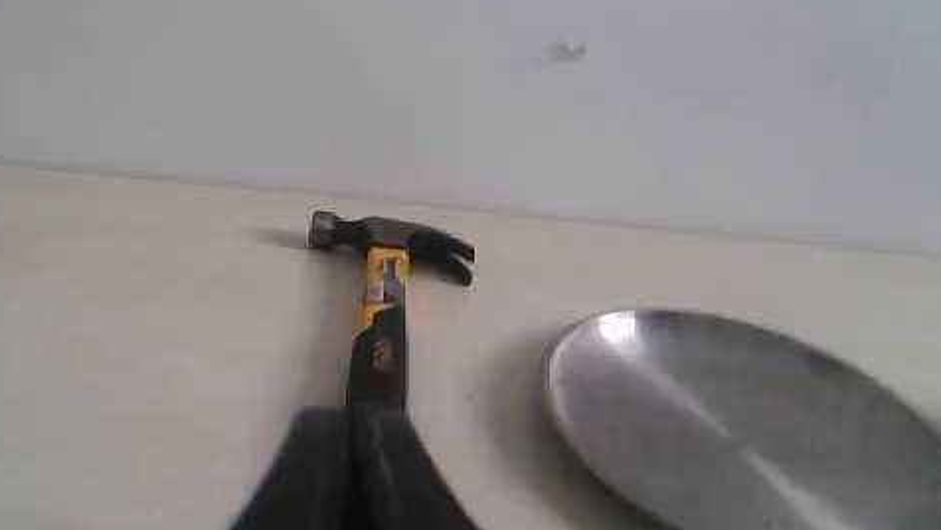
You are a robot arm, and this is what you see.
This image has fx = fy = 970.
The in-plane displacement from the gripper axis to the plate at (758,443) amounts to 20.1cm right and 20.3cm down.
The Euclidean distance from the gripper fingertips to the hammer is 43.8cm.
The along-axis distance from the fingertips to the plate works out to 31.5cm.
